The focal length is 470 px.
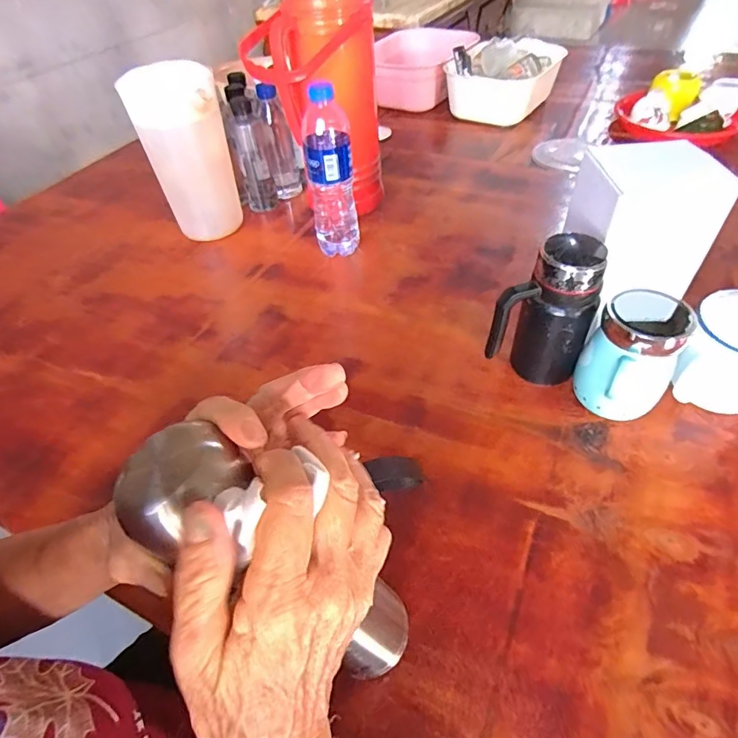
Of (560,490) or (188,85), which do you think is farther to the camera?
(188,85)

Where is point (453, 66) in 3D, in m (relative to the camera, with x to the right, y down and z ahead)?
(0.192, -0.687, 1.074)

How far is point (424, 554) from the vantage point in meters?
0.412

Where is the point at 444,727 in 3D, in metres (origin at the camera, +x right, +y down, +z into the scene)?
(0.053, 0.250, 0.329)

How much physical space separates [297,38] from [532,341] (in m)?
0.518

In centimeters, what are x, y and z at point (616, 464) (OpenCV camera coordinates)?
(24.3, 9.3, 46.4)

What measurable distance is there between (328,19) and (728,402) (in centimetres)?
66.7

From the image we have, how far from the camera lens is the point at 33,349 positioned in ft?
2.069

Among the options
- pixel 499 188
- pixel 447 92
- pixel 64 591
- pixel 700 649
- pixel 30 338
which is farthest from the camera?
pixel 447 92

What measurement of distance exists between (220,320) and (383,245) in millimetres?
280

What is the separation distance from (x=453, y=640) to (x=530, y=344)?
0.980 feet

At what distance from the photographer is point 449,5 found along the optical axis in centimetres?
230.8

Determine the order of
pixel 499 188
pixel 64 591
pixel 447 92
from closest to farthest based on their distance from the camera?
1. pixel 64 591
2. pixel 499 188
3. pixel 447 92

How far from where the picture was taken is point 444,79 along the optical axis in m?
1.118

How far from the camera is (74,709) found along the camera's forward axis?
0.877ft

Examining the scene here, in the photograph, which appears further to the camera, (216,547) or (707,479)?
(707,479)

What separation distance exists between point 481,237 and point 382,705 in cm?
63.4

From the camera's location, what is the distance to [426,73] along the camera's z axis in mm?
1105

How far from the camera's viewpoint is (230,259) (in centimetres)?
75.6

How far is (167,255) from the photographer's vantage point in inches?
30.50

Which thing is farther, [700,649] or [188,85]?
[188,85]

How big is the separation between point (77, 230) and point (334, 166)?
518 mm

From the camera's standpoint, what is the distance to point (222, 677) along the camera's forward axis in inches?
6.81
